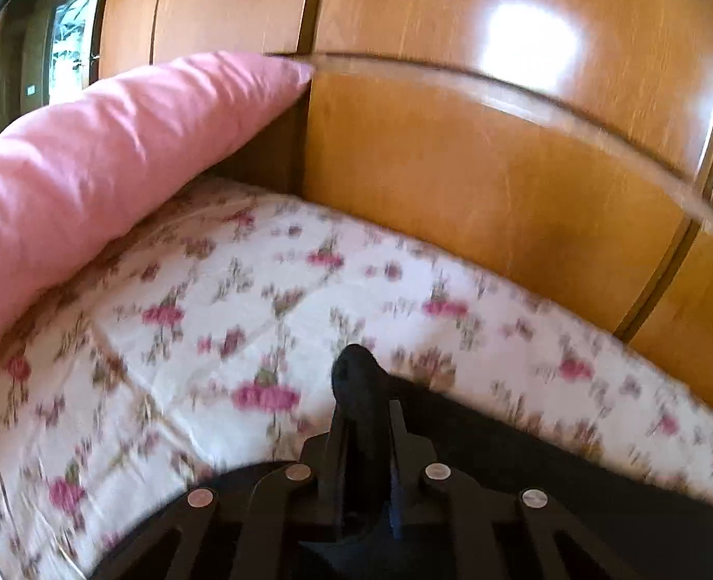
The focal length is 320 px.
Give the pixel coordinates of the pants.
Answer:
(355,371)

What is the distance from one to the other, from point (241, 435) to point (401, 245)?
0.629ft

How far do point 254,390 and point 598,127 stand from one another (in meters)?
0.293

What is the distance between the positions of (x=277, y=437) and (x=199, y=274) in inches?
5.19

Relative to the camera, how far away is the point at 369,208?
31.6 cm

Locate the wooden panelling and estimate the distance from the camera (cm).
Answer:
(477, 194), 25.2 cm

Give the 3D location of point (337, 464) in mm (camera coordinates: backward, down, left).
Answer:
(-75, 46, 5)

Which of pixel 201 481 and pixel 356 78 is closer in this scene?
pixel 201 481

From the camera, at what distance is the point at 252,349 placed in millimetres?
159

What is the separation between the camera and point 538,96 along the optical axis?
0.603ft

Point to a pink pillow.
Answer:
(88, 168)

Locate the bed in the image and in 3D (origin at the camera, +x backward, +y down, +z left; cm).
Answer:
(165, 351), at (-14.8, 3.1, 10.4)

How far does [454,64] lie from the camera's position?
8.04 inches

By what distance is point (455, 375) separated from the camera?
160 mm

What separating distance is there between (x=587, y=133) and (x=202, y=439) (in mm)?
314

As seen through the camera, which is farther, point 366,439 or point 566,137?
point 566,137

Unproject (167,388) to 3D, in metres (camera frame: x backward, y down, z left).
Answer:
(-0.132, 0.046, 0.094)

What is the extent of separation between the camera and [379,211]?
1.023 ft

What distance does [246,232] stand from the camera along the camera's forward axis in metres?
0.249

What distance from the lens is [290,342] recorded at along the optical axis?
166 mm

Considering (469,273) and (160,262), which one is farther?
(469,273)
